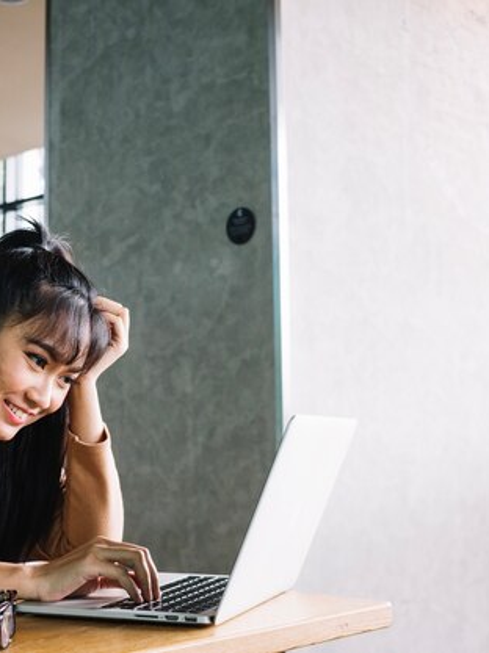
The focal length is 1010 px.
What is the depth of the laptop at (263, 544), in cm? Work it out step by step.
Opposite edges: (63, 616), (353, 419)
Actual size ≈ 39.2 cm
Apparent size = sqrt((353 - 63)^2 + (616 - 419)^2) = 351 px
Depth = focal length * actual size / apparent size = 1010 * 39.2 / 351 = 112.8 cm
